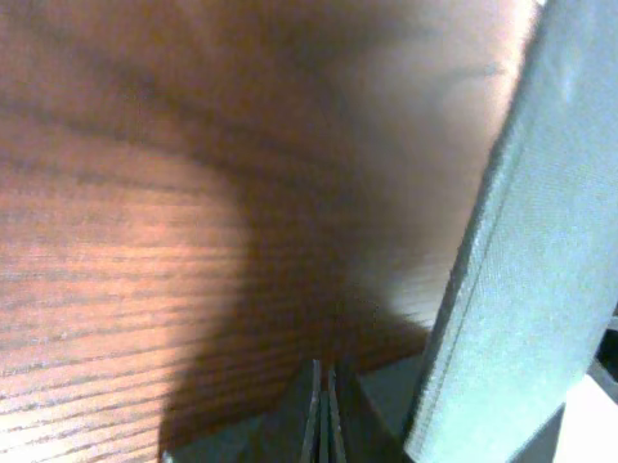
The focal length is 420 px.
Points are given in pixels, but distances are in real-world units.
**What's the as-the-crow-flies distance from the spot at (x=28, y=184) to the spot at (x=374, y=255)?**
15.7 centimetres.

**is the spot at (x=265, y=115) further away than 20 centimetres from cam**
No.

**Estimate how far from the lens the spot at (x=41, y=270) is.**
12.1 centimetres.

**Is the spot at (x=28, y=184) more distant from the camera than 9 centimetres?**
Yes.

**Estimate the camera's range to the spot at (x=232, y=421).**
17.6 centimetres.

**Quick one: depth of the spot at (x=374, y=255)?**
22.3 centimetres.

